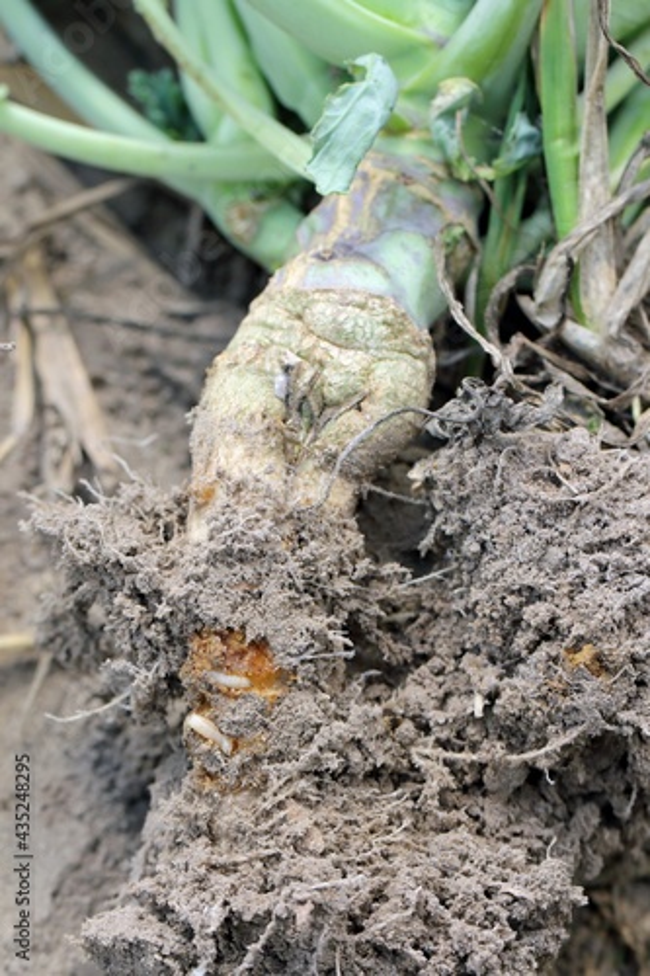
Question: Let me know the depth of the green leaf located at (352, 123). Reply in plain English.
Answer: The camera is separated from the green leaf located at (352, 123) by 27.1 centimetres.

